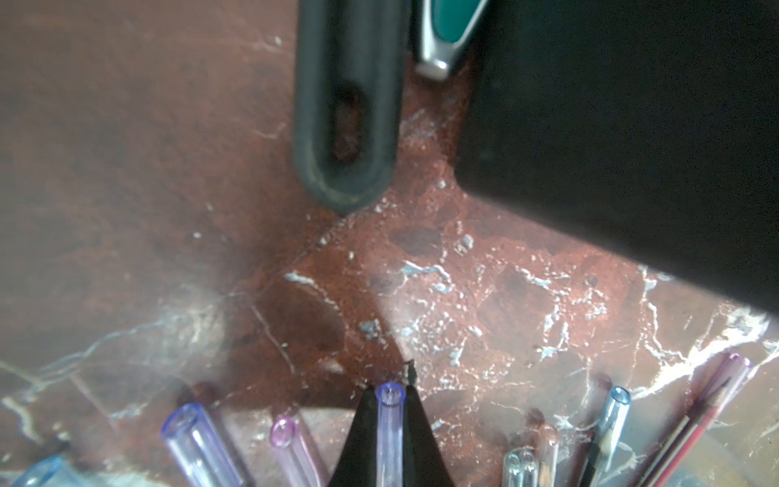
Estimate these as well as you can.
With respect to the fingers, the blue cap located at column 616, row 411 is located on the right.
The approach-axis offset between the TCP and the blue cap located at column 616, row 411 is 1in.
